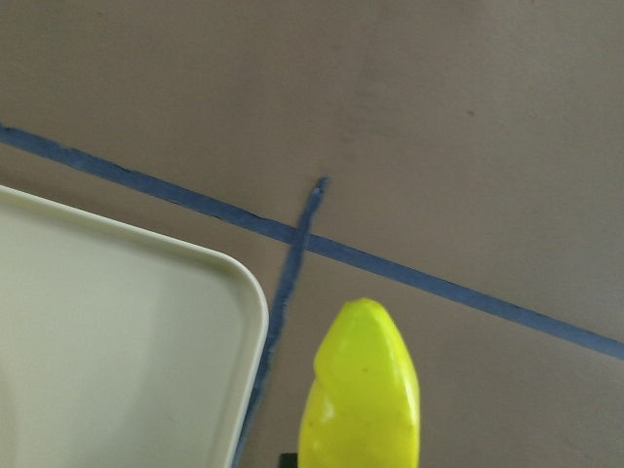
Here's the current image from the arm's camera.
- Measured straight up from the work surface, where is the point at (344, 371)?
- About 0.128 meters.
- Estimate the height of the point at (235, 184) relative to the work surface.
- About 0.000 meters.
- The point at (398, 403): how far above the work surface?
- About 0.137 meters.
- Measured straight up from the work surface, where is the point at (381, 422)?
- About 0.137 meters.
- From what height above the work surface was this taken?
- About 0.255 meters.
